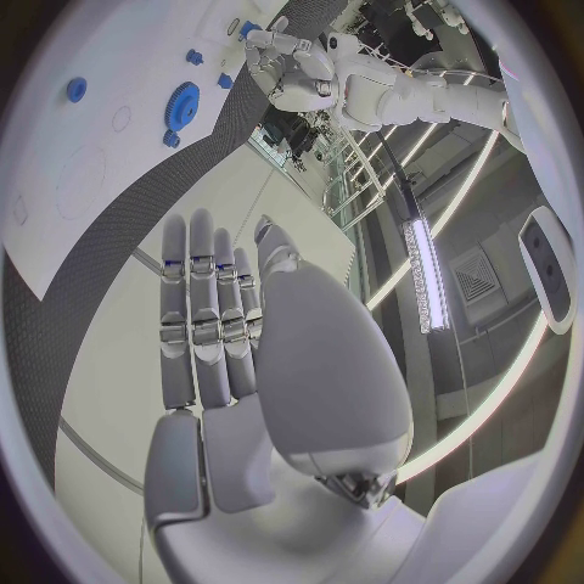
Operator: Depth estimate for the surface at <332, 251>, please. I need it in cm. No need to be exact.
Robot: Somewhere near 145 centimetres.
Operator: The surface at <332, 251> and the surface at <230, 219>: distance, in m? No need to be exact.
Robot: Somewhere around 0.93 metres.
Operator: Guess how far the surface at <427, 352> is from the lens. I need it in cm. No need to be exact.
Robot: Somewhere near 159 centimetres.
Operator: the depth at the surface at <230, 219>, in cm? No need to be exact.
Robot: The surface at <230, 219> sits about 133 centimetres away.
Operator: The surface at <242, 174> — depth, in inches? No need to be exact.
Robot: 46 inches or so.
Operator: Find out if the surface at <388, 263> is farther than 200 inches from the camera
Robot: No.
